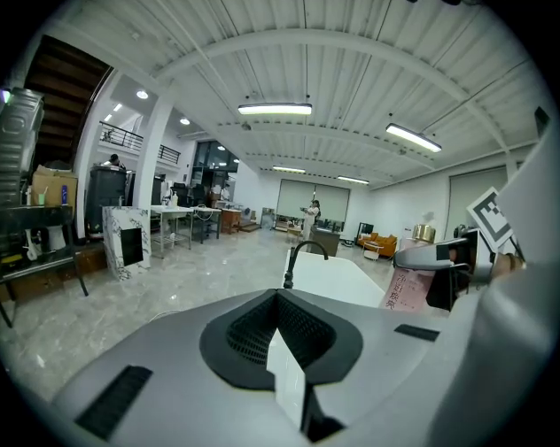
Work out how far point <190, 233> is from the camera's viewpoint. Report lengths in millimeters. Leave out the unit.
2267
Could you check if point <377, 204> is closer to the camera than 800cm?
Yes
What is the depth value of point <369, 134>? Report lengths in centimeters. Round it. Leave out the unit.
223
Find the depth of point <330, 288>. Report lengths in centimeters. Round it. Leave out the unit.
85
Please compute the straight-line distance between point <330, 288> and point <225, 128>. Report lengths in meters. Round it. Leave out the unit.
3.89
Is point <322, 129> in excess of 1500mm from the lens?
Yes
